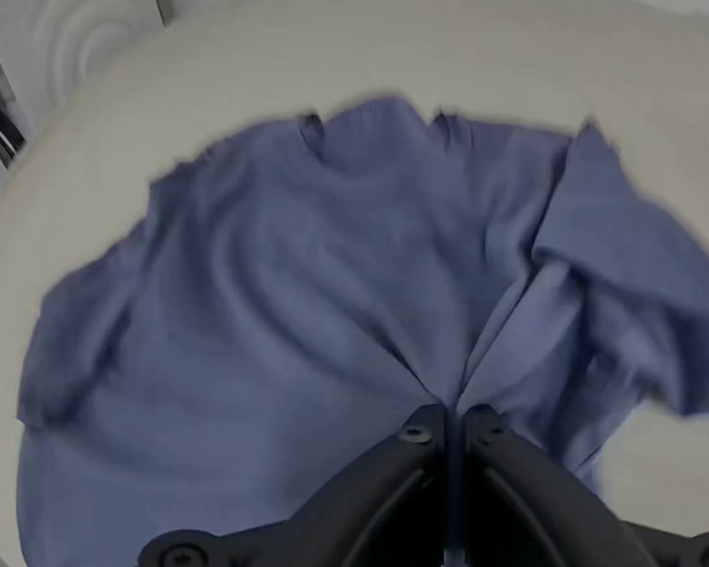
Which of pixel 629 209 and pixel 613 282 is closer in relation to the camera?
pixel 613 282

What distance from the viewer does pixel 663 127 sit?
245mm

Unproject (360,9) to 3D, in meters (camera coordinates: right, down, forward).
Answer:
(-0.017, -0.467, 0.540)

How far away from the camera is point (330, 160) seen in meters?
0.260

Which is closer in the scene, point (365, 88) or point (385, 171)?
point (385, 171)

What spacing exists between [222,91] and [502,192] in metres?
0.368

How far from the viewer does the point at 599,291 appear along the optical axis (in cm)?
15.0

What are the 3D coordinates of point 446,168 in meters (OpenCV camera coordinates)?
(0.057, -0.074, 0.227)

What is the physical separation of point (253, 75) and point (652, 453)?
52.2 cm

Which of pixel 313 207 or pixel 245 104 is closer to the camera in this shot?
pixel 313 207

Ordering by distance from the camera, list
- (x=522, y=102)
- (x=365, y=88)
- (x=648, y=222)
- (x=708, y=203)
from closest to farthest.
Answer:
(x=648, y=222)
(x=708, y=203)
(x=522, y=102)
(x=365, y=88)

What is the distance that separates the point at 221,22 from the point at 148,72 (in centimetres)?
22.4

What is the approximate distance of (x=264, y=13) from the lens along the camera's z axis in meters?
0.630

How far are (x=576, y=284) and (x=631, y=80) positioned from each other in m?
0.335

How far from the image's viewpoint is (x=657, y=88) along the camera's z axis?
283 mm

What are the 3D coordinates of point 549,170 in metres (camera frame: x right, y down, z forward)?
(0.121, -0.071, 0.207)

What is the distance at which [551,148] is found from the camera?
0.723ft

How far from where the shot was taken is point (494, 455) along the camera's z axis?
0.080 meters

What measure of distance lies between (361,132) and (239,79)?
262 mm

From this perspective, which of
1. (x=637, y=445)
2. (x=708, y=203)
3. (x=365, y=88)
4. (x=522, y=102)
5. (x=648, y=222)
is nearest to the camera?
(x=637, y=445)

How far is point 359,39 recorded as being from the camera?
1.433 feet

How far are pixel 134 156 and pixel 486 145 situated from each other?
360mm

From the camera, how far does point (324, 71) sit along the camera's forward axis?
15.17 inches
